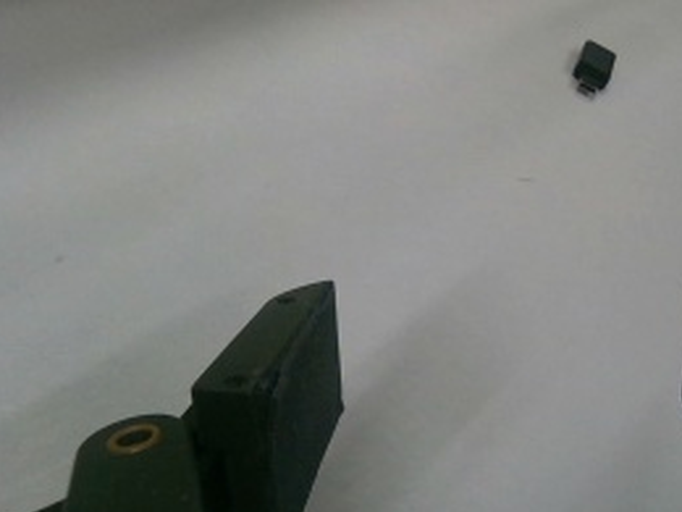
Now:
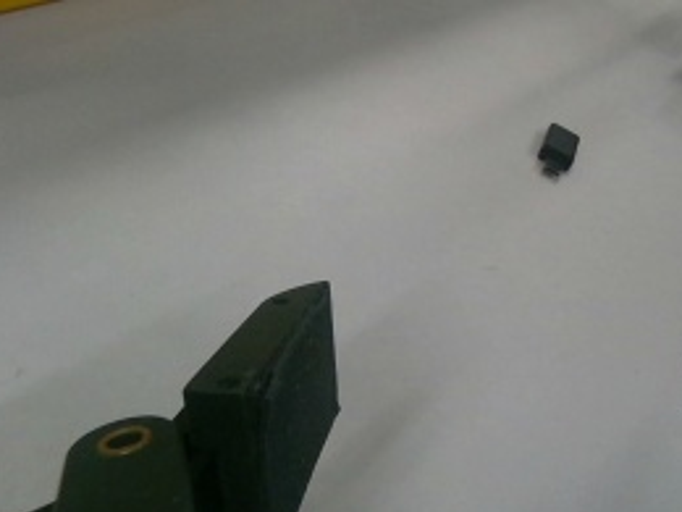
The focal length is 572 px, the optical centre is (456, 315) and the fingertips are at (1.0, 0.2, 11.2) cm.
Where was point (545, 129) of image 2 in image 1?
[579, 46]
